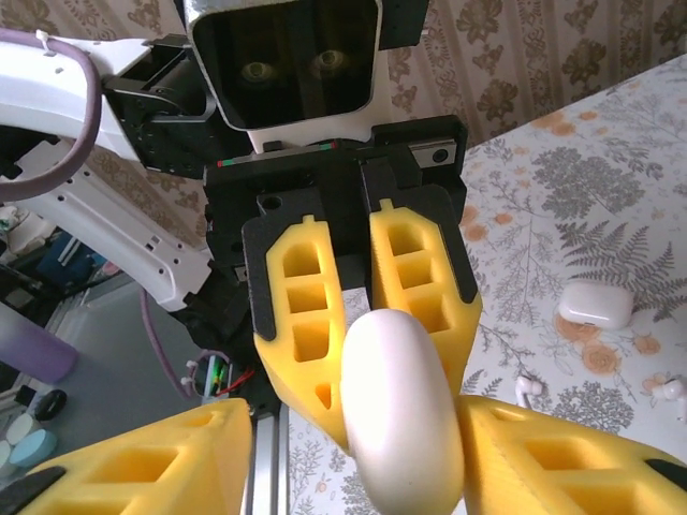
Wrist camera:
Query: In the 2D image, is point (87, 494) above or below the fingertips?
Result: Below
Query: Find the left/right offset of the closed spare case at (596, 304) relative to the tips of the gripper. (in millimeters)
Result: Right by 234 mm
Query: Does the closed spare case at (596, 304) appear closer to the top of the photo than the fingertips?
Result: Yes
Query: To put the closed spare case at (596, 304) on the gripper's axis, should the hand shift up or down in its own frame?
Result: Down
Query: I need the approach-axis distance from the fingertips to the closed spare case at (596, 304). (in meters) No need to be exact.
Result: Roughly 0.26 m
